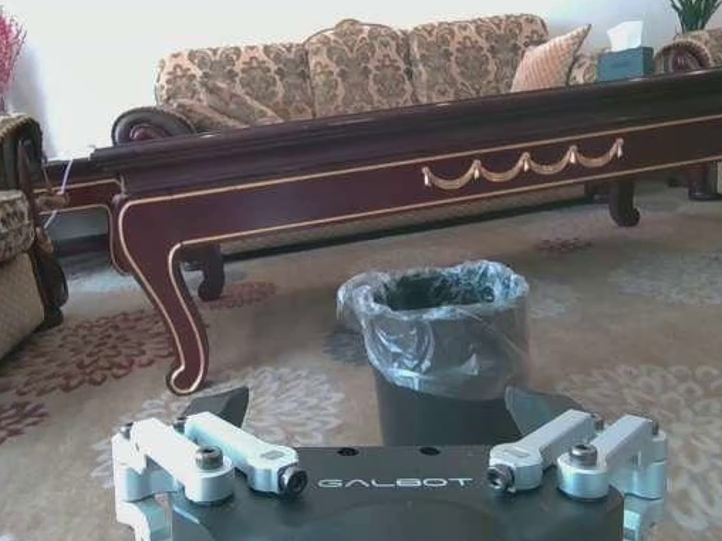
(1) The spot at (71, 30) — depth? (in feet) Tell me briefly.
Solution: 9.2 feet.
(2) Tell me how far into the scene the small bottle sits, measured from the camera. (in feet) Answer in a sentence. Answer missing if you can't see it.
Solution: missing
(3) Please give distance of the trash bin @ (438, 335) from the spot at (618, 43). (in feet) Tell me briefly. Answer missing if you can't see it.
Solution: Roughly 4.4 feet.
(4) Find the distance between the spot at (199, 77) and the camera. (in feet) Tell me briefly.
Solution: Approximately 8.9 feet.
